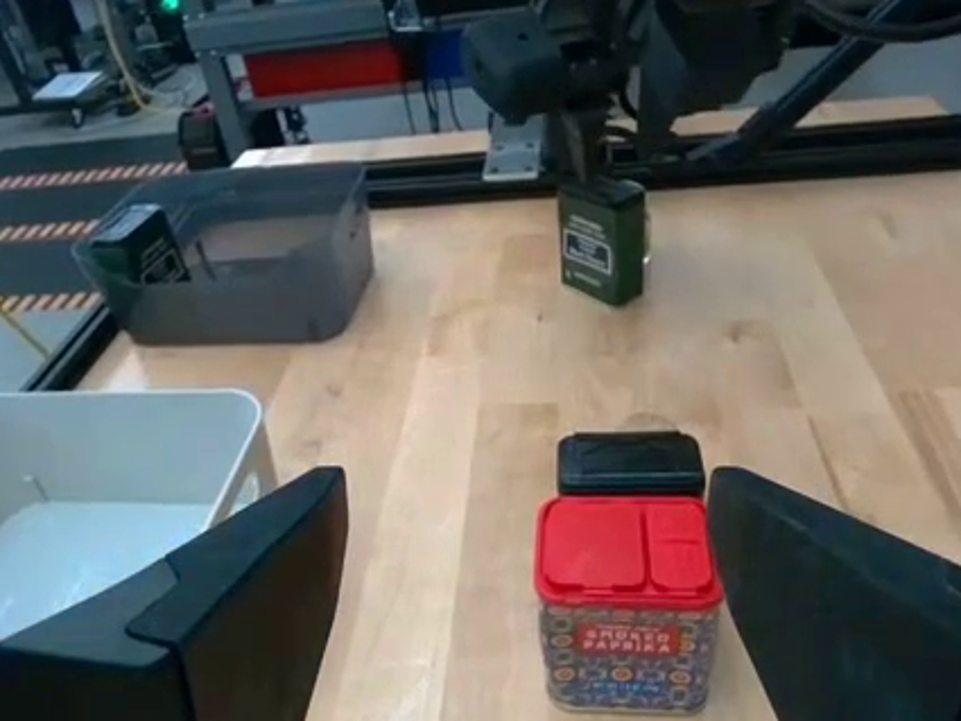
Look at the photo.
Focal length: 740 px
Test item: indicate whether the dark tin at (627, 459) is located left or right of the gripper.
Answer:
right
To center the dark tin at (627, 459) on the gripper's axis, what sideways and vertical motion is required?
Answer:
right 56mm, down 74mm
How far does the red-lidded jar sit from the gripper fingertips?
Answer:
approx. 156mm
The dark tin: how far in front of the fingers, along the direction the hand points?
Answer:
approx. 168mm
